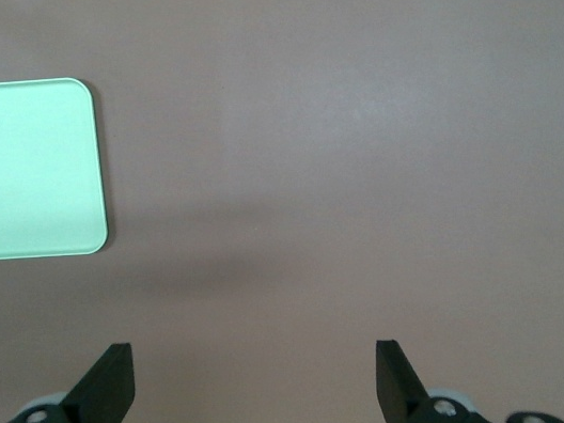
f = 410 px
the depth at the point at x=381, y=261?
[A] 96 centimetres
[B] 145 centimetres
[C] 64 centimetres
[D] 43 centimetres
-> C
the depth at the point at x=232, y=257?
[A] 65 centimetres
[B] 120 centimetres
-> A
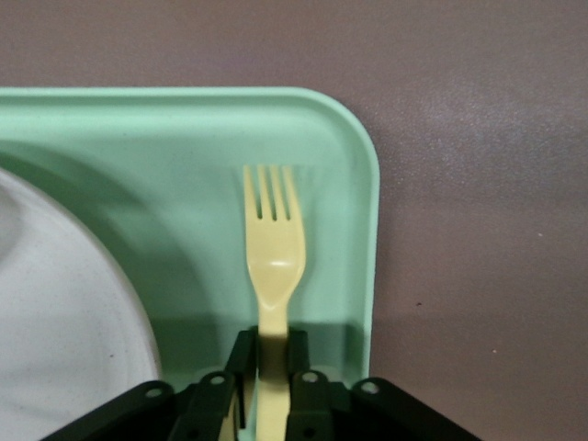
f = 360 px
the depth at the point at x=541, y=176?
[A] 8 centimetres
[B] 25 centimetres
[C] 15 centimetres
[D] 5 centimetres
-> C
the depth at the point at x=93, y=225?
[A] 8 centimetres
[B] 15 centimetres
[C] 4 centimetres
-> B
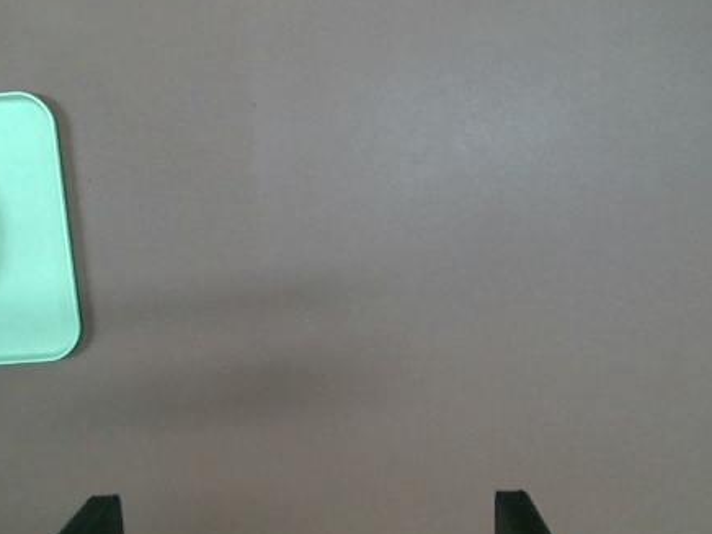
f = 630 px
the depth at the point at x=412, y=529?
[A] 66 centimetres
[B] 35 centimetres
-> A
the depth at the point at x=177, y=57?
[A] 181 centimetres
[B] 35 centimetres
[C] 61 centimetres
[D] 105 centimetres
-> C
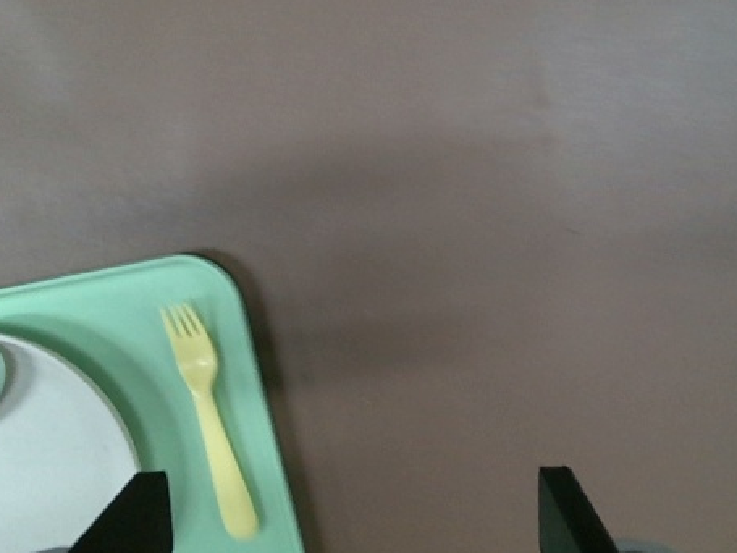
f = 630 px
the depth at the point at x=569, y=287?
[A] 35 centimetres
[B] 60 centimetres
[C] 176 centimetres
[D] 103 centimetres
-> A
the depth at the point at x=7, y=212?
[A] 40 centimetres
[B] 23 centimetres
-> A
